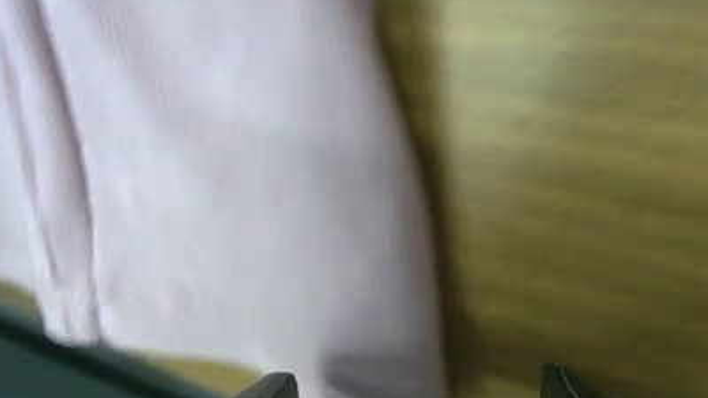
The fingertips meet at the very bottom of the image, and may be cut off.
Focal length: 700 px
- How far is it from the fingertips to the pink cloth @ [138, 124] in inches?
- 3.4 inches.
